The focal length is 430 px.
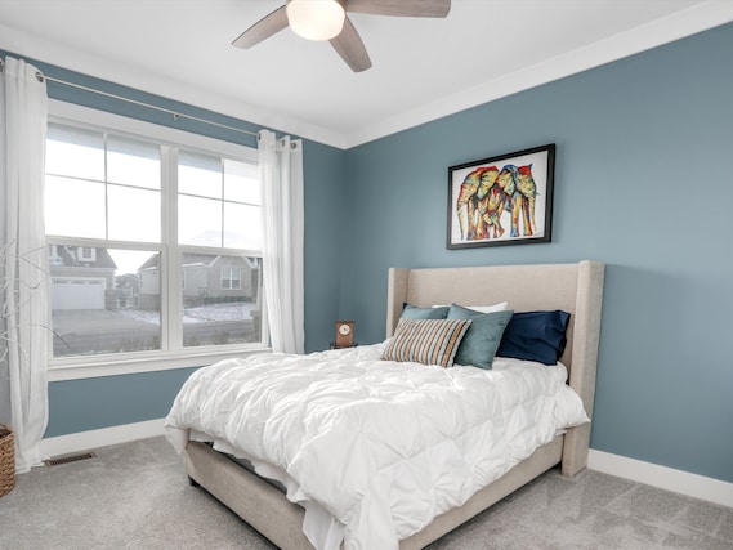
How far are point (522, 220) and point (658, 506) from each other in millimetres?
1883

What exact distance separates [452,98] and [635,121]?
140cm

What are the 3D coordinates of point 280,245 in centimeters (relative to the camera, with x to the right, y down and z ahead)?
(-81, -28, 399)

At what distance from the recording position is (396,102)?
377 centimetres

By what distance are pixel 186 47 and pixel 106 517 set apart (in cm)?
284

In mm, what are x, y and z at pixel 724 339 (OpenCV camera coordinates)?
(1931, 347, 2405)

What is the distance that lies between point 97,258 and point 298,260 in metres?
1.67

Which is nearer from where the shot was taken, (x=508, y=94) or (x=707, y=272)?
(x=707, y=272)

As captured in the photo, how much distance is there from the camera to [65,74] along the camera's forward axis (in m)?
2.88

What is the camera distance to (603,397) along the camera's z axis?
2824 mm

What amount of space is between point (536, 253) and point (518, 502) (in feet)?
5.45

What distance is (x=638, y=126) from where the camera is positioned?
2.73m

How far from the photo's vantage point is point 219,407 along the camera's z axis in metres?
2.03

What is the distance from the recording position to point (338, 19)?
1.92 meters

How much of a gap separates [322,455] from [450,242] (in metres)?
2.52

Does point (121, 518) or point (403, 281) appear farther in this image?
point (403, 281)

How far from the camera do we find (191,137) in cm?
349

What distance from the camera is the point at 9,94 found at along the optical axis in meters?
2.59

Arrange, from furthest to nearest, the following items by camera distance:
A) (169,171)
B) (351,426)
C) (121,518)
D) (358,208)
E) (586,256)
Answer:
(358,208)
(169,171)
(586,256)
(121,518)
(351,426)

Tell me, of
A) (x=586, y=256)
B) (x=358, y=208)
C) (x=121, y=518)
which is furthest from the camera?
(x=358, y=208)

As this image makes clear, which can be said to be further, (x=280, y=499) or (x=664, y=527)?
(x=664, y=527)

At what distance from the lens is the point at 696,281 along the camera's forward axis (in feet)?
8.19

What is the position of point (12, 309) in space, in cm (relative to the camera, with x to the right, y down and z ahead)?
(-220, 22, 258)
